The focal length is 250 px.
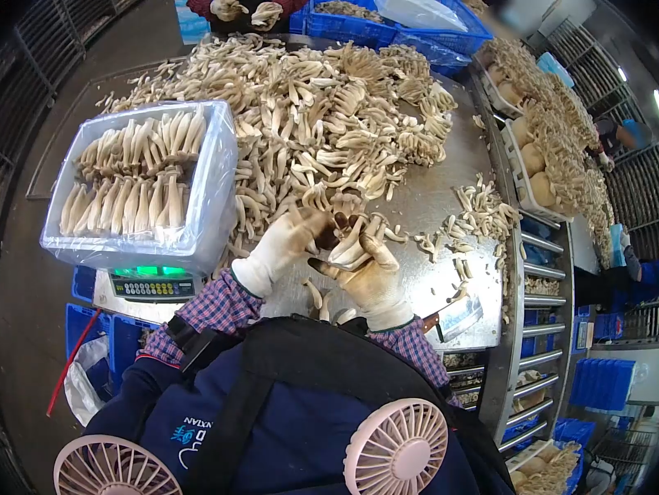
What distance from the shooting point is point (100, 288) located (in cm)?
48.5

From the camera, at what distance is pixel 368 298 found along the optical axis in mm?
358

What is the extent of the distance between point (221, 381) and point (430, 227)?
0.683m

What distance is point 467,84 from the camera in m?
1.019

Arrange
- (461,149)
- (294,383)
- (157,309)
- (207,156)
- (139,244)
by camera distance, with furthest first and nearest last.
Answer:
(461,149), (157,309), (207,156), (139,244), (294,383)

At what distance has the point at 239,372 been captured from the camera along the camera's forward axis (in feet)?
0.608

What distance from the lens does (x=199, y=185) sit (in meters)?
0.354

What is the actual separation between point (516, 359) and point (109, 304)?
1284 millimetres

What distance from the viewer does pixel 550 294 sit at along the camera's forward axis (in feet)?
3.034

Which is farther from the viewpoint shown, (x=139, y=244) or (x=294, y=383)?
(x=139, y=244)

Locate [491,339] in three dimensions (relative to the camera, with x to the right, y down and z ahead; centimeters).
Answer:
(55.6, 30.6, 69.7)

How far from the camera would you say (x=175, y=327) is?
281mm

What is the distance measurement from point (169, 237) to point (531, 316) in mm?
2149

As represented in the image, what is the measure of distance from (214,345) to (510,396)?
3.138 ft

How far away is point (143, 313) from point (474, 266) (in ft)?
3.246

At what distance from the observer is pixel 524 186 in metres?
0.802

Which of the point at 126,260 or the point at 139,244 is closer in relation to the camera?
the point at 139,244

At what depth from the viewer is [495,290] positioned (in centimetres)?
74.2

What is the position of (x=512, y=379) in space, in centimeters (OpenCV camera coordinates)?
(64.9, 45.3, 62.9)

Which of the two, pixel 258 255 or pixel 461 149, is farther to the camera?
pixel 461 149

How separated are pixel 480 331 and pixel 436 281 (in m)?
0.261

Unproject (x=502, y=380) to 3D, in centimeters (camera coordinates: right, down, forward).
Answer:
(62.6, 46.4, 65.8)

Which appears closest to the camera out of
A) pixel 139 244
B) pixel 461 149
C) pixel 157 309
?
pixel 139 244
